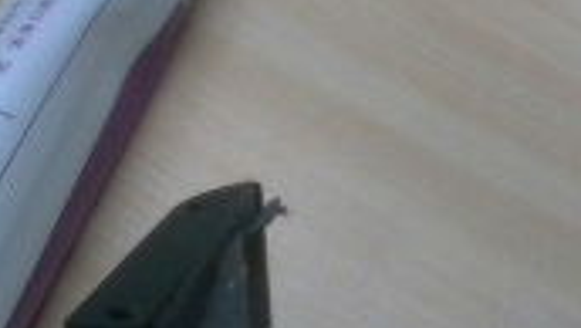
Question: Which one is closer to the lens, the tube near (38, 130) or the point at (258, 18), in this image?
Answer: tube near (38, 130)

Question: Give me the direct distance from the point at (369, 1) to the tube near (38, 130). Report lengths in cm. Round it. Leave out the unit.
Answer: 8

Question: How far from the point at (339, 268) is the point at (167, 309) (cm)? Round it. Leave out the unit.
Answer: 7

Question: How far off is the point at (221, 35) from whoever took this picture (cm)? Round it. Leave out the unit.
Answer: 18

